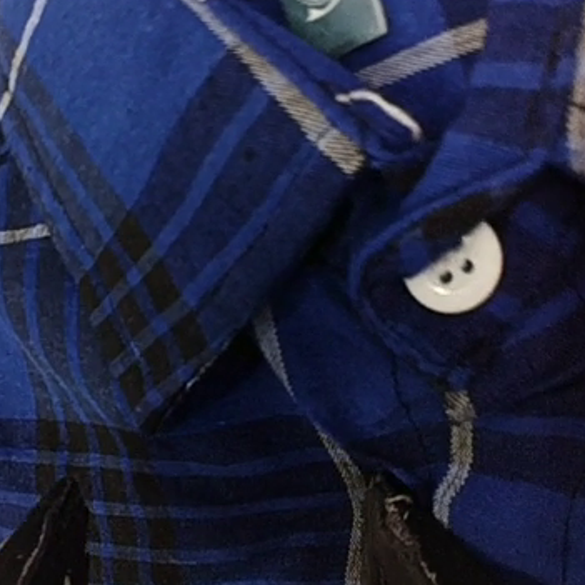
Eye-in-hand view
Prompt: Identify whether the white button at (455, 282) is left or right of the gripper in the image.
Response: right

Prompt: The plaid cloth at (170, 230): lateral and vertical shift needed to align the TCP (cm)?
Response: 0.8 centimeters left; 4.8 centimeters up

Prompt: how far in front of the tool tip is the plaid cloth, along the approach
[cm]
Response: 1.4 centimeters

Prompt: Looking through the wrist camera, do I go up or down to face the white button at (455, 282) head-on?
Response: up

